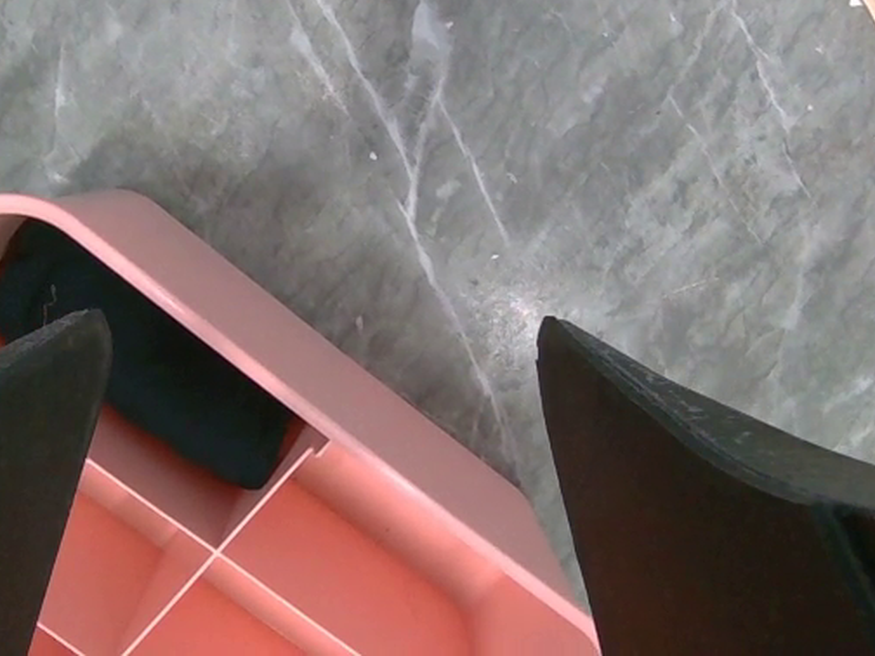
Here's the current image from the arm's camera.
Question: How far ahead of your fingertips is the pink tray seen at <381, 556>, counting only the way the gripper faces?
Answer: 0.4 in

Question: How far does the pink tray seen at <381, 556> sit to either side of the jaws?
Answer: right 0.7 in

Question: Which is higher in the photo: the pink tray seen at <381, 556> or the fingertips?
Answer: the fingertips

